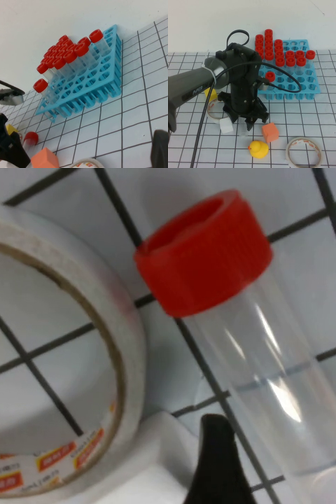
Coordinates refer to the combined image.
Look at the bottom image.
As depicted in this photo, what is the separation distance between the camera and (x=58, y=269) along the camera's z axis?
0.09 meters

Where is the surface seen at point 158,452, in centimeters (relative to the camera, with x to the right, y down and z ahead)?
(-0.2, 3.1, 11.2)

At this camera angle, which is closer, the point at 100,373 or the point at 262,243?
the point at 262,243

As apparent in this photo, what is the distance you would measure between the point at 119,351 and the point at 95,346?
0.89 inches

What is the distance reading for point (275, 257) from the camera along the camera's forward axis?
0.391 feet

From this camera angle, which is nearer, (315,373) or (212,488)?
(212,488)

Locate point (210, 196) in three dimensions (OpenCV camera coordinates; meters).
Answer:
(0.011, -0.035, 0.109)

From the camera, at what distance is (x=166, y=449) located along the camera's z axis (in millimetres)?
113

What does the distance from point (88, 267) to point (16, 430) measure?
66 millimetres

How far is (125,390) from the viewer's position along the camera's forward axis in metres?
0.11

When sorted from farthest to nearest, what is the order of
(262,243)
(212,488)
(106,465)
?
(106,465), (262,243), (212,488)

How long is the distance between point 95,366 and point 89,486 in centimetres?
3.4

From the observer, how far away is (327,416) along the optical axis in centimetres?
12.9

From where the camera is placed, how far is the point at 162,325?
123mm

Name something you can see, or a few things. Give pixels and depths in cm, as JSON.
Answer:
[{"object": "red-capped test tube", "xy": [233, 307], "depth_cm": 11.3}, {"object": "tape roll", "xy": [124, 343], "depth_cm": 10.4}]

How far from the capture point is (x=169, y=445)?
11.5 cm

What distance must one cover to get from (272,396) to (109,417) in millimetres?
48

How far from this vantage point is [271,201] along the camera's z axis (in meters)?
0.11
